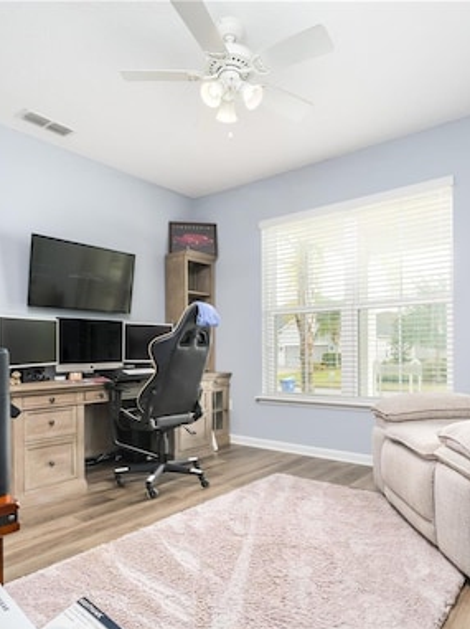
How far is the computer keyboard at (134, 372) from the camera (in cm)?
333.2
